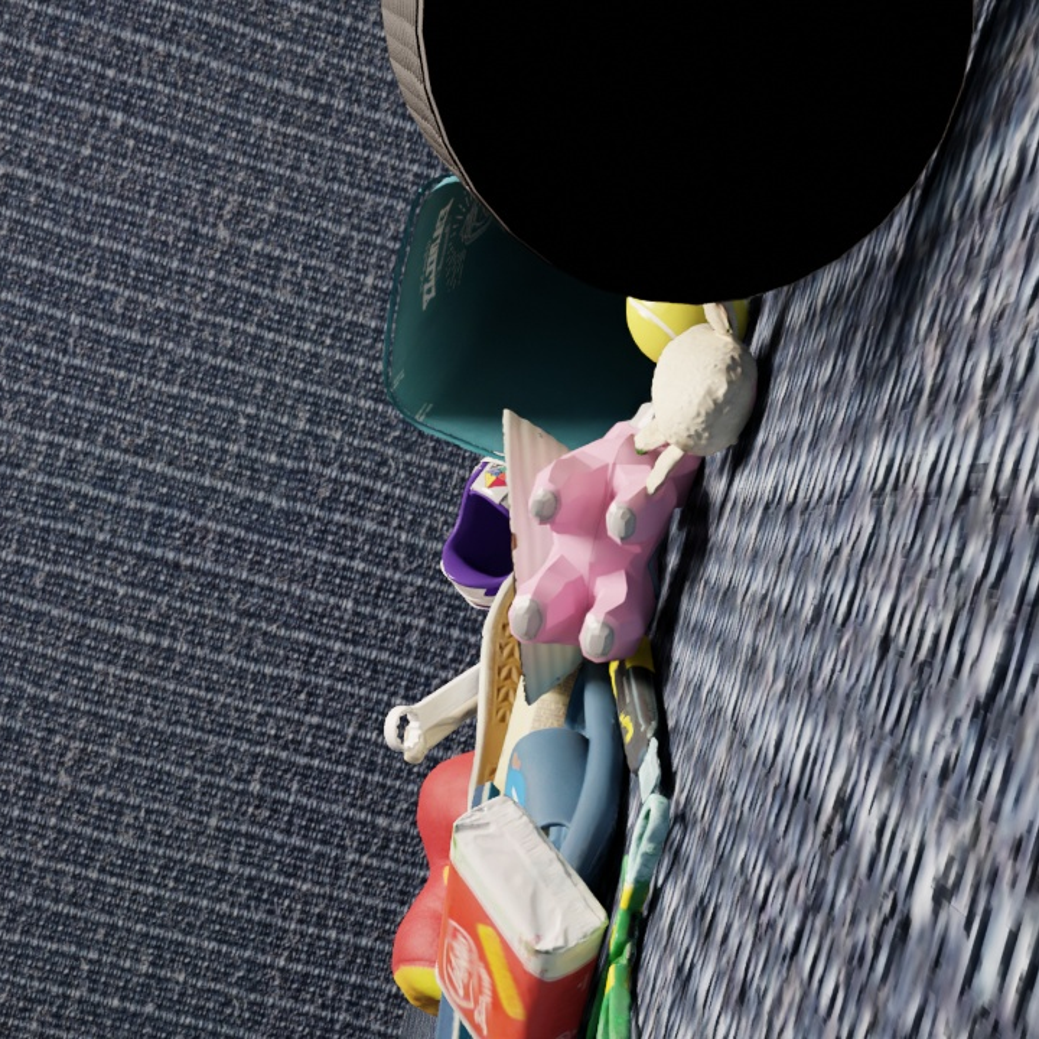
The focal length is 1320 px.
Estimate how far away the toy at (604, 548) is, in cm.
69.5
